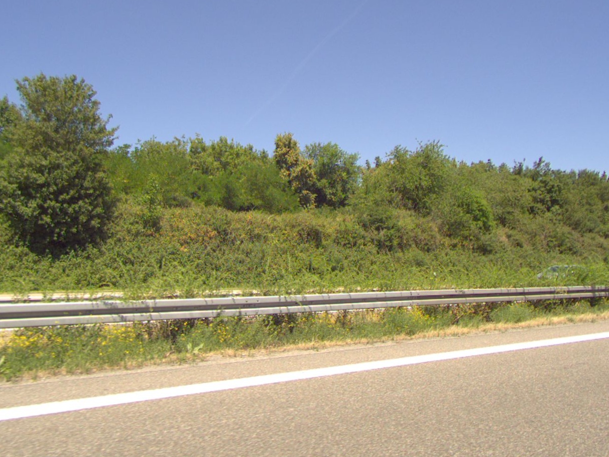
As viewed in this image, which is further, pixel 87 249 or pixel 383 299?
pixel 87 249

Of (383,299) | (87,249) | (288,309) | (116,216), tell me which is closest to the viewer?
(288,309)

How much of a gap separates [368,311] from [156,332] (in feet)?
13.9

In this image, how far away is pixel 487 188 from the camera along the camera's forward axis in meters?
58.3

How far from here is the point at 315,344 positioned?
7.83m

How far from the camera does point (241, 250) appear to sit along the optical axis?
34.6 metres

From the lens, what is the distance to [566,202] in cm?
6500

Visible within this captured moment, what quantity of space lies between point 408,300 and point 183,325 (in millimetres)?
5012

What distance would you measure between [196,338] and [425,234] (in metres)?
41.2

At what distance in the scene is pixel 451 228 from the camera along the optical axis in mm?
49893

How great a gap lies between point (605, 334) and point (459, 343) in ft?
11.2

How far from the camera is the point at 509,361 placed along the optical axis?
23.6 ft

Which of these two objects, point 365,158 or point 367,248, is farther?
point 365,158

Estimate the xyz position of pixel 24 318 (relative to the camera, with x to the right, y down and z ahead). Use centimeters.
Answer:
(-374, 116, 612)

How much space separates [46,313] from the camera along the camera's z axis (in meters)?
6.26

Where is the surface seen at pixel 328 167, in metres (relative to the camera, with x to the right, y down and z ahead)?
(2.80, -7.11, 61.14)

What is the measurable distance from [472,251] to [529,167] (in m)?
26.4

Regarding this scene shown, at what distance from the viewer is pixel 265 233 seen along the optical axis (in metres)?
37.3

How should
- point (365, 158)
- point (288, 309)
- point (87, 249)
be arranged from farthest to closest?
point (365, 158) > point (87, 249) > point (288, 309)

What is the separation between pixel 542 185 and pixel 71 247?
2294 inches

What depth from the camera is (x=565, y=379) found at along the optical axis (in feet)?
20.5

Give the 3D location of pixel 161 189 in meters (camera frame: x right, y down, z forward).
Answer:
(-10.41, -2.74, 34.77)
